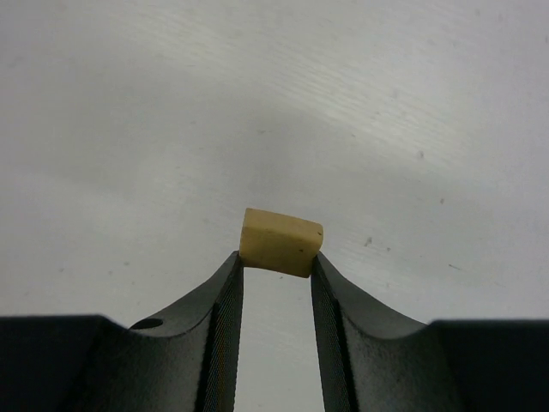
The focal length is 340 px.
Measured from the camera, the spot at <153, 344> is 0.04 metres away.
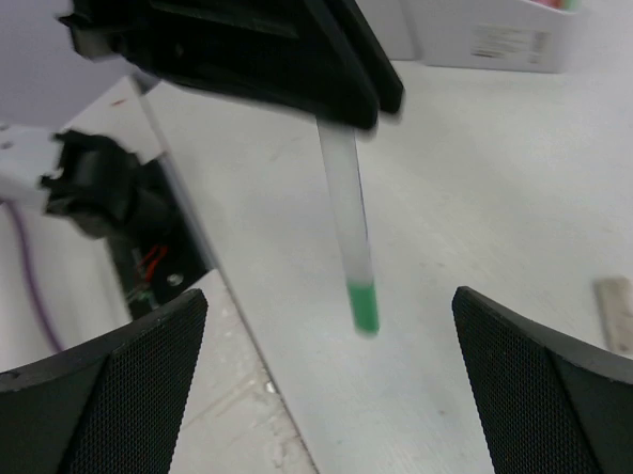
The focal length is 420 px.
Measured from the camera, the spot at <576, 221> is 0.34 metres away.
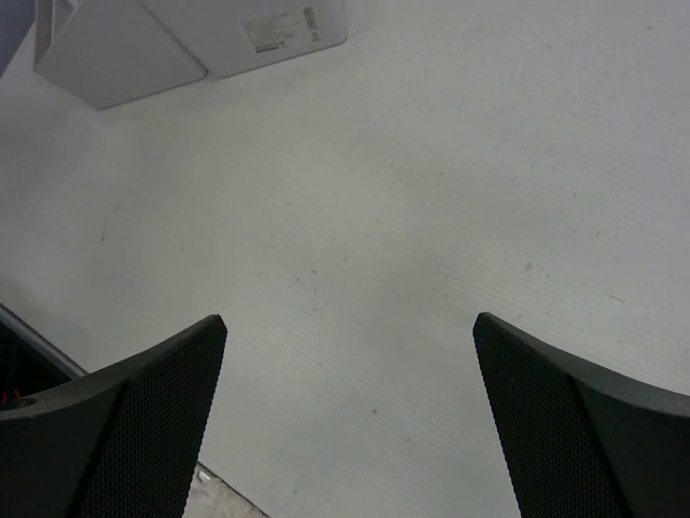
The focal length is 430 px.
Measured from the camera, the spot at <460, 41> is 0.37 metres away.
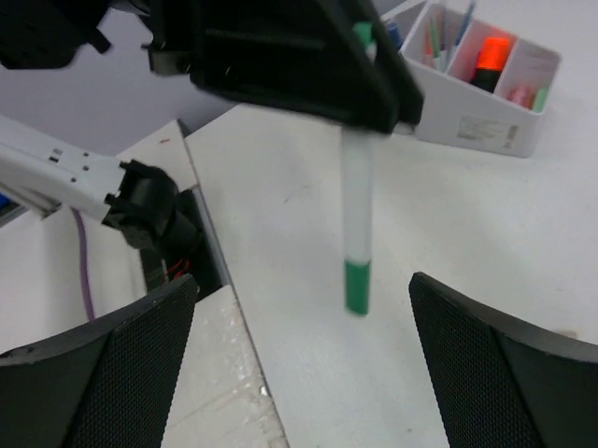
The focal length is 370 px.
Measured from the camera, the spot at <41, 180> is 0.37 metres away.
